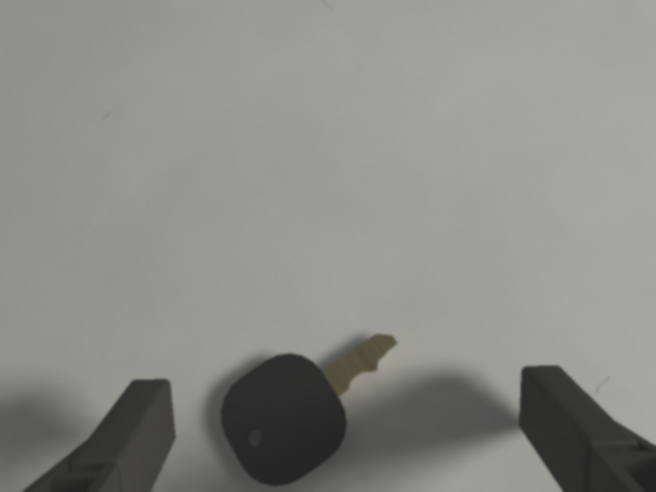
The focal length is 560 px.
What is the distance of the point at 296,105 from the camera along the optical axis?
0.17 meters

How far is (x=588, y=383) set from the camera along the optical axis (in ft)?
0.42

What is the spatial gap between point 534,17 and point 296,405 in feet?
0.43

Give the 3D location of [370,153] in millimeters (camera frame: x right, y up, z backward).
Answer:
(12, 26, -156)

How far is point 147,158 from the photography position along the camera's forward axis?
16.5cm

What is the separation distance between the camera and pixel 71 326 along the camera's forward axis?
0.488 feet

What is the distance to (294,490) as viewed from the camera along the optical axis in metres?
0.13

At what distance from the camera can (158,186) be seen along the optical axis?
161 millimetres

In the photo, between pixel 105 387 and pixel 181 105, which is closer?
pixel 105 387

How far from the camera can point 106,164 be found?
16.6 centimetres

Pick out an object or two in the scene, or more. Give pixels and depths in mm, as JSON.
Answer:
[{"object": "key", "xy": [294, 410], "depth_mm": 130}]

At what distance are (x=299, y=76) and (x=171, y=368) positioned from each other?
92mm

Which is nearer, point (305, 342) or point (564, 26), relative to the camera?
point (305, 342)

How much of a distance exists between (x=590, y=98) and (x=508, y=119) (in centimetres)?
2.3

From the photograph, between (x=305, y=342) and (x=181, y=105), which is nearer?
(x=305, y=342)

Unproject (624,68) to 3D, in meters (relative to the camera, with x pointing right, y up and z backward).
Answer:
(0.083, 0.050, -0.156)

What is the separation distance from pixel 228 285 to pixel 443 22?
10.2 cm

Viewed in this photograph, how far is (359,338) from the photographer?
0.452 feet
